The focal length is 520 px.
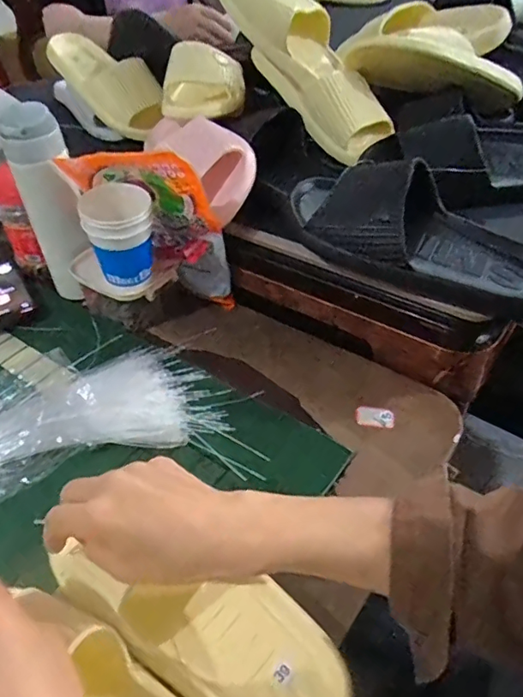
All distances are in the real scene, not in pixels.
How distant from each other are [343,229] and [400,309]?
0.10m

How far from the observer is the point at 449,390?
1.806ft

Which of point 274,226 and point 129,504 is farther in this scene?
point 274,226

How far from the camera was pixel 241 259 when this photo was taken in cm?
62.8

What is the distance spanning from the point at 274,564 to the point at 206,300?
41.4 cm

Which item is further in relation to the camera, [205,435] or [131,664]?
[205,435]

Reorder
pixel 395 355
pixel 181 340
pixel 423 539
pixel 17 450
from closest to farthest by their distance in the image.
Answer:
pixel 423 539, pixel 17 450, pixel 395 355, pixel 181 340

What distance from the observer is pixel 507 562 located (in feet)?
0.96

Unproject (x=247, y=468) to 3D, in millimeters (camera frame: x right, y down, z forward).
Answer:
(-13, 108, 468)

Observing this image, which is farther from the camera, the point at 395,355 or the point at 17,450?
the point at 395,355

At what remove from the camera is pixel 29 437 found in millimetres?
469

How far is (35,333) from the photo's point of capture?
636mm

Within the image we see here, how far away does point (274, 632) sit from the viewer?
35.8 centimetres

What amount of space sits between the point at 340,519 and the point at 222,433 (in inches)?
7.23

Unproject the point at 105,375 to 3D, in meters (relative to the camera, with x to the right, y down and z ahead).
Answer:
(-0.167, 0.029, 0.557)

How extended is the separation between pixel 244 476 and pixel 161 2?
1251 mm

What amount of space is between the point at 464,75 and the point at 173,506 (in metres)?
0.63

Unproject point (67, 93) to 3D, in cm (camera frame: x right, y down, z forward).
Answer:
(-31.4, -41.2, 84.3)

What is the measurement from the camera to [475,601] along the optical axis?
0.985 feet

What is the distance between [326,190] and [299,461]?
27.7 centimetres

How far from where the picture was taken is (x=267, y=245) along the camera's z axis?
1.923 ft

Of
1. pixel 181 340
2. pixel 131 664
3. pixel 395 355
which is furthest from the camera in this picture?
pixel 181 340

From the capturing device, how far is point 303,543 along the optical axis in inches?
12.34
